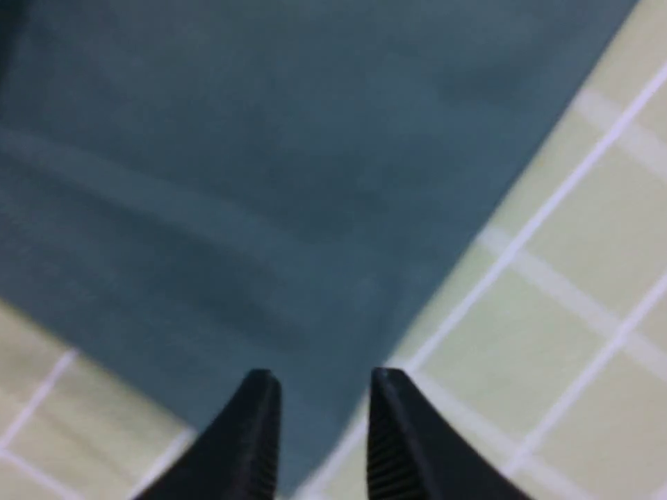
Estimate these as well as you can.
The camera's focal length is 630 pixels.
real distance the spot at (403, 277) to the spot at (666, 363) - 3.4 inches
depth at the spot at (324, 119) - 7.1 inches
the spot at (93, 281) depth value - 7.1 inches
